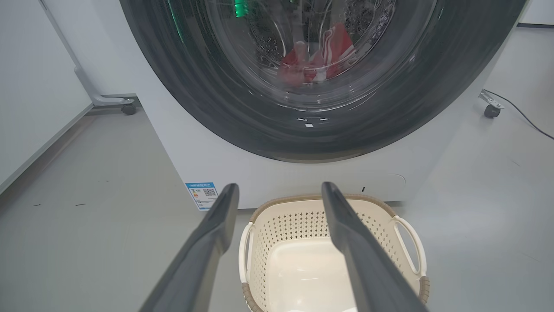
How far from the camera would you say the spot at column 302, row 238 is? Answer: 48.5 cm
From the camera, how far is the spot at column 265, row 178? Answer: 48.1 cm
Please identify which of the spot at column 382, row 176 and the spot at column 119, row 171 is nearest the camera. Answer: the spot at column 382, row 176
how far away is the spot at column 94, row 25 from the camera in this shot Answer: 72.3 cm
